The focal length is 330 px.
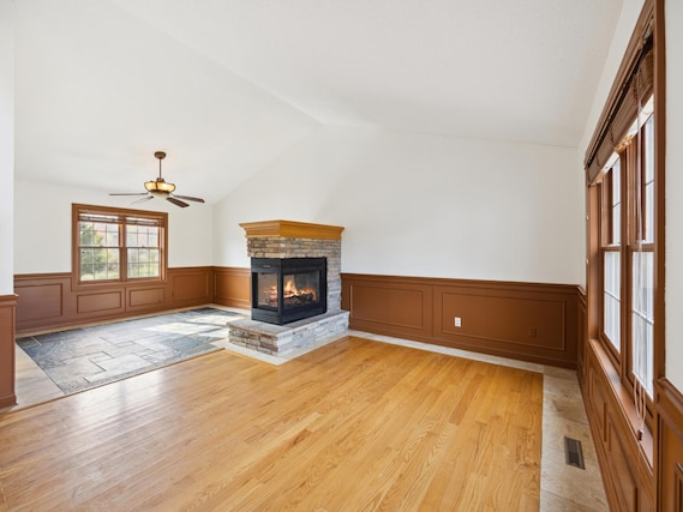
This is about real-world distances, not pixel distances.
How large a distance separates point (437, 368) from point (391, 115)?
296cm

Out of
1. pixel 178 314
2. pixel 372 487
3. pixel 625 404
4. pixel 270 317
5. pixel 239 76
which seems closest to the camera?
pixel 625 404

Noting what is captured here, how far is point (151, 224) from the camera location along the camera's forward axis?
269 inches

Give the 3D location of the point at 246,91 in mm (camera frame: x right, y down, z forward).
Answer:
(-1265, -2179, 4309)

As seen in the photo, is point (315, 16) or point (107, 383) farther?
point (107, 383)

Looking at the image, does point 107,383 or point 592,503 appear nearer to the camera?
point 592,503

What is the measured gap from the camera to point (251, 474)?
6.61 ft

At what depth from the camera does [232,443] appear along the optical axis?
233 centimetres

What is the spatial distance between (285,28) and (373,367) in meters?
3.39

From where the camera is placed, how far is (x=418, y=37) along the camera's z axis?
197 cm

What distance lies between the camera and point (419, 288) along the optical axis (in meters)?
4.88

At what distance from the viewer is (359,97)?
340 centimetres

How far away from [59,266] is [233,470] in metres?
5.60

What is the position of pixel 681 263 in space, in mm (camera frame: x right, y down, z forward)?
(918, 20, 932)

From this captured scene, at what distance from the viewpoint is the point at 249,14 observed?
7.41ft

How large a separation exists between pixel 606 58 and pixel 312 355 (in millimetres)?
3815

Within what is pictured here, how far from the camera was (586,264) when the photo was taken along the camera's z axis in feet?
9.82

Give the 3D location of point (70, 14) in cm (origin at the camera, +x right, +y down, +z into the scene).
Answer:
(-238, -211, 277)

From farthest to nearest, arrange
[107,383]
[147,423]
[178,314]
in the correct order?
1. [178,314]
2. [107,383]
3. [147,423]

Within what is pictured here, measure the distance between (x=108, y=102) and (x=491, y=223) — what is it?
16.4 feet

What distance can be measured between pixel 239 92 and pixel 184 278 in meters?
4.71

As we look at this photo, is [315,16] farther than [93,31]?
No

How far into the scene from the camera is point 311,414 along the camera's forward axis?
2.75 meters
